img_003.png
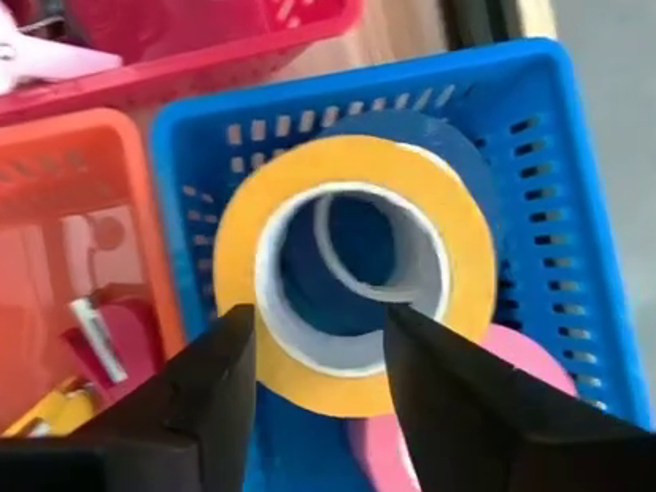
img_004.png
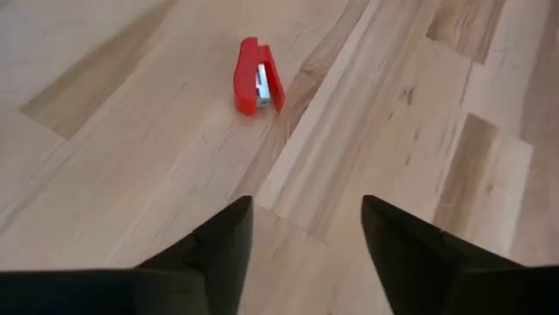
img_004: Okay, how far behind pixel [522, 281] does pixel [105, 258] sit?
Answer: By about 3.2 in.
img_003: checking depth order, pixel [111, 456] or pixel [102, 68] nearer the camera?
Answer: Looks like pixel [111, 456].
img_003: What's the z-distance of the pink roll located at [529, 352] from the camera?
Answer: Its depth is about 5.6 in.
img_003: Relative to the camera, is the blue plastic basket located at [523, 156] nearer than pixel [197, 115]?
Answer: no
